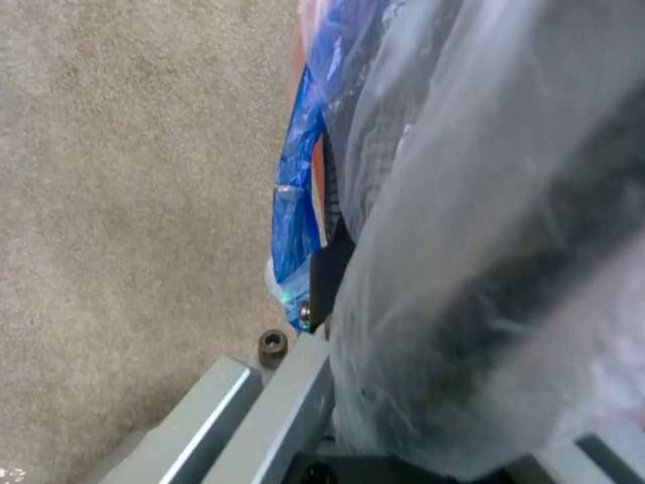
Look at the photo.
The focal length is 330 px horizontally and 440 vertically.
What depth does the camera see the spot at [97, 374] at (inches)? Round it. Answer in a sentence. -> Judging by eye, the spot at [97, 374] is 13 inches from the camera.
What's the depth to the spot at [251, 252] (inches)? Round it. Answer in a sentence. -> The distance from the camera to the spot at [251, 252] is 15 inches.
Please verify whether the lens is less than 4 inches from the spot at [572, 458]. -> Yes.
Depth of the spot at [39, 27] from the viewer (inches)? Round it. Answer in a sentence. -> In this image, the depth of the spot at [39, 27] is roughly 11 inches.
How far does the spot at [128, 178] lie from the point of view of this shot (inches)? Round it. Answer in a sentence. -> The spot at [128, 178] has a depth from the camera of 13 inches.
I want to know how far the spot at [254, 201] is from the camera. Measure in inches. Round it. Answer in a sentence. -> Looking through the camera, the spot at [254, 201] is about 15 inches away.
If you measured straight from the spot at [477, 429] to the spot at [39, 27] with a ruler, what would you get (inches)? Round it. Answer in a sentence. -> The 3D distance between the spot at [477, 429] and the spot at [39, 27] comes to 15 inches.
